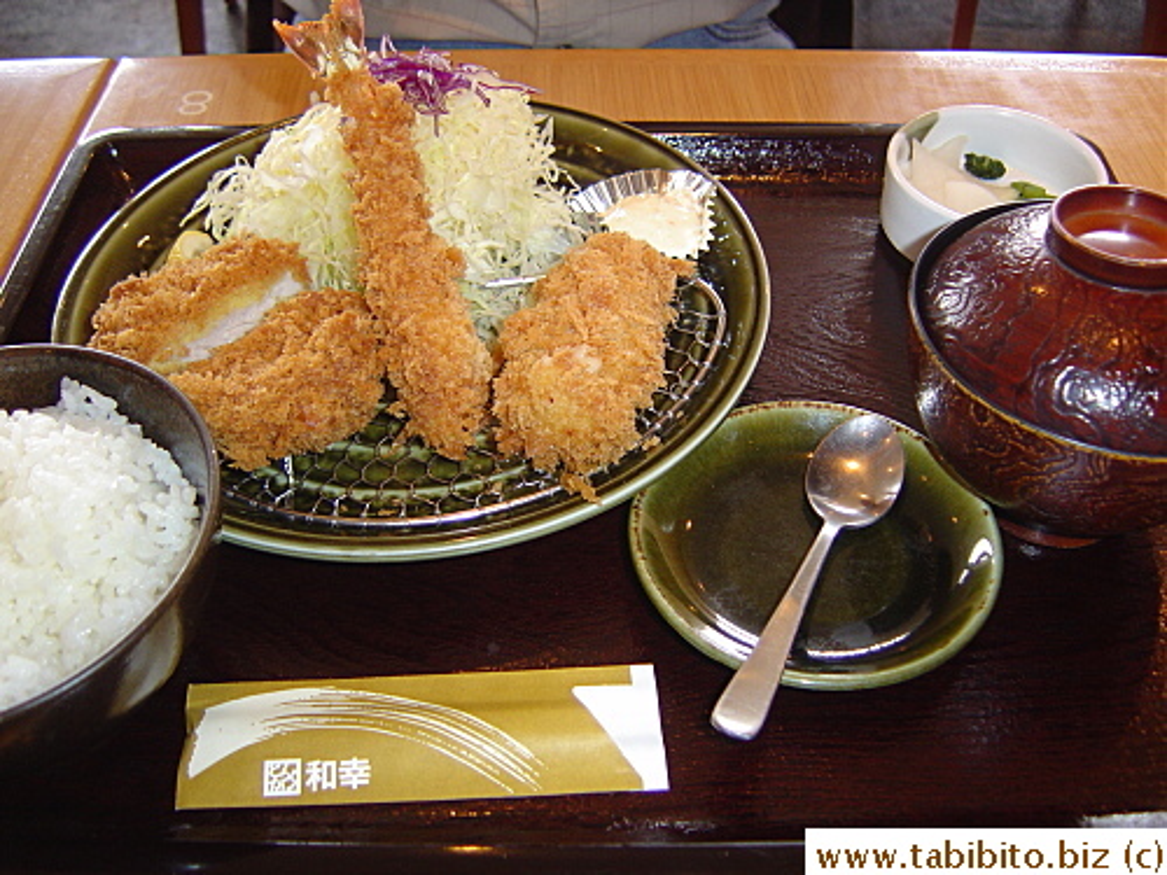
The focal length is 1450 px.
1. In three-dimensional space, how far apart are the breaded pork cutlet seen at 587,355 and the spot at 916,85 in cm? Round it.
about 28 cm
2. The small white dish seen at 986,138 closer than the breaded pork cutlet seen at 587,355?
no
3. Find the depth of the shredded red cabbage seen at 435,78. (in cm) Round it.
about 57 cm
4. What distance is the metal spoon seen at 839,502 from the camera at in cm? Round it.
about 47 cm
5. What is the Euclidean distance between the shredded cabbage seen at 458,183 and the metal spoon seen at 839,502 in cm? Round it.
about 20 cm
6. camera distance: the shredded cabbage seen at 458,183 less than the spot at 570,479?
no
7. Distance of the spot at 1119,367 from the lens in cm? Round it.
about 41 cm
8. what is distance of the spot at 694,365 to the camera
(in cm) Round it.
about 51 cm
